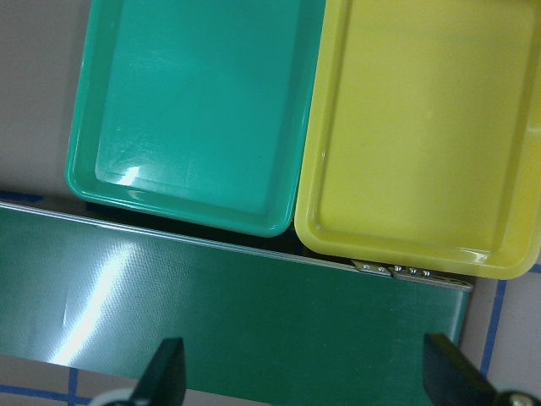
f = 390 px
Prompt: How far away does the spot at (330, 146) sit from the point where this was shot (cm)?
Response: 43.6

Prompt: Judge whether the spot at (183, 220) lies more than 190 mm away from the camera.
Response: yes

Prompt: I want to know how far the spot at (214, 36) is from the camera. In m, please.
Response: 0.431

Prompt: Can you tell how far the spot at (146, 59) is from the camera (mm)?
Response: 434

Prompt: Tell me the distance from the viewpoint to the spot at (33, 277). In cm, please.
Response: 39.0

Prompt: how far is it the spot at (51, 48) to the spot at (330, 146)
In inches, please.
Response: 13.0

